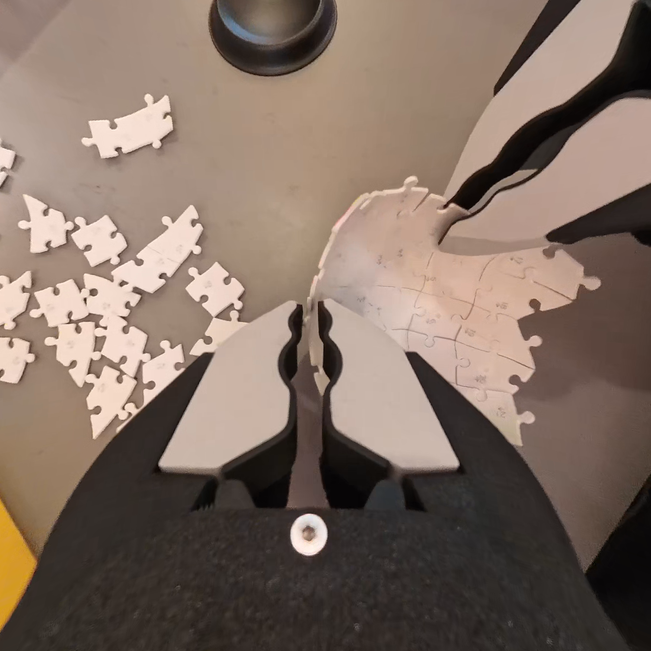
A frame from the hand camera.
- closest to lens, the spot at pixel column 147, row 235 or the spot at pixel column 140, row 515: the spot at pixel column 140, row 515
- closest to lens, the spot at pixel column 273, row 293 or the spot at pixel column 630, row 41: the spot at pixel column 630, row 41
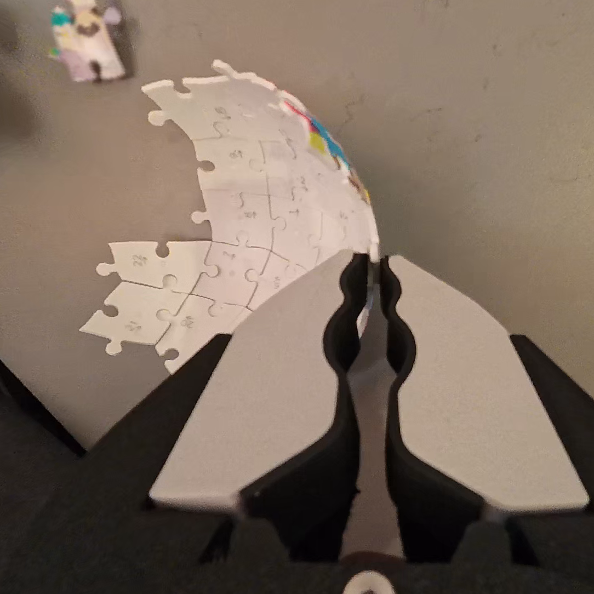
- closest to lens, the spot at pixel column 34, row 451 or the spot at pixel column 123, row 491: the spot at pixel column 123, row 491
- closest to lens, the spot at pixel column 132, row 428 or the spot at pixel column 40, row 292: the spot at pixel column 132, row 428
